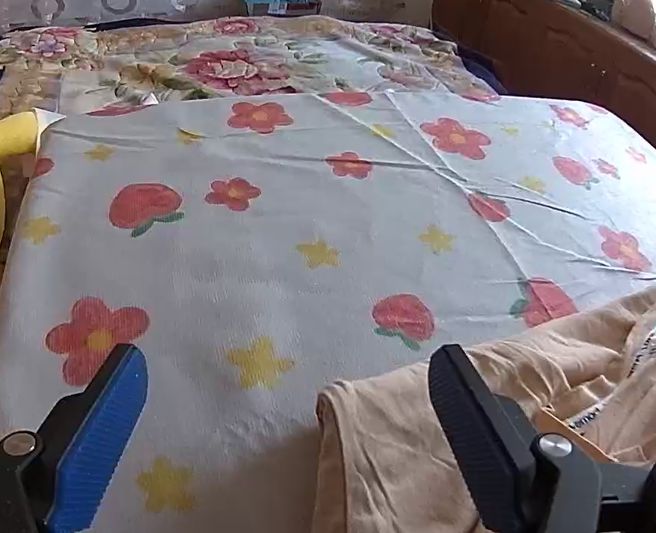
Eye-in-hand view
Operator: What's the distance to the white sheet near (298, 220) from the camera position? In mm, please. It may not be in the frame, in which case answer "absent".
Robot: Close to 281 millimetres.
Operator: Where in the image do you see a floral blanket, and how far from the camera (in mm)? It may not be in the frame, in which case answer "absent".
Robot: (239, 62), 1032 millimetres
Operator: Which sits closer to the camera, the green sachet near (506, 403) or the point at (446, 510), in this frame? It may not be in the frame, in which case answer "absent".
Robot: absent
